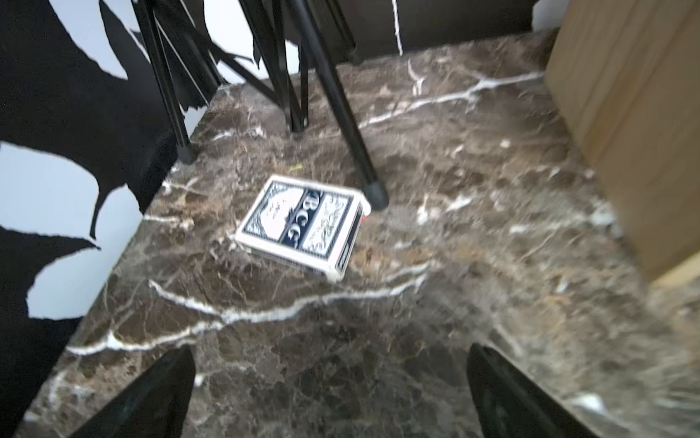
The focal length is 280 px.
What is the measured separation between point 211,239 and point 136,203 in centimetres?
14.2

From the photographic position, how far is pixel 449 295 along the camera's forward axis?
18.6 centimetres

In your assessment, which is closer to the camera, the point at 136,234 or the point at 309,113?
the point at 136,234

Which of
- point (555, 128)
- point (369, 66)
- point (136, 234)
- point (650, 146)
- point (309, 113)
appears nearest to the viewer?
point (650, 146)

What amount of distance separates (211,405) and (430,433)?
129 mm

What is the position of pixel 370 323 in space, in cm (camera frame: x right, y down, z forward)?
(1.2, 6.2, 18.5)

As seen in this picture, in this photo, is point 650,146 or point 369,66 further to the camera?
point 369,66

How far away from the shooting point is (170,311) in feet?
0.700

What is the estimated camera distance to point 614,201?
19.4cm

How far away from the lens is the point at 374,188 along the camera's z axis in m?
0.216

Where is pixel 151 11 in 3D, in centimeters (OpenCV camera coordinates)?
(-15.4, -15.1, 19.8)

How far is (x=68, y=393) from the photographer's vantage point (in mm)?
192

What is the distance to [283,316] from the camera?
19.6 centimetres

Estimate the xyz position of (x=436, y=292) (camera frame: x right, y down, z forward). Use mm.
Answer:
(55, 44, 189)

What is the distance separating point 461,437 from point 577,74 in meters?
0.253

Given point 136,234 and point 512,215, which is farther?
point 136,234

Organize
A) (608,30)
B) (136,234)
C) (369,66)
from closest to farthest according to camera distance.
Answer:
(608,30)
(136,234)
(369,66)

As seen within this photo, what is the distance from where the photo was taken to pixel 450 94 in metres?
0.295

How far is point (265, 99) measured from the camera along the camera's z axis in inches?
14.13

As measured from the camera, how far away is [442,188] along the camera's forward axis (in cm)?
23.2

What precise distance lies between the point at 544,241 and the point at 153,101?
1.407 feet

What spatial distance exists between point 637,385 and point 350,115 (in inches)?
7.94

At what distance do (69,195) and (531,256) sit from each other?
38.8 centimetres
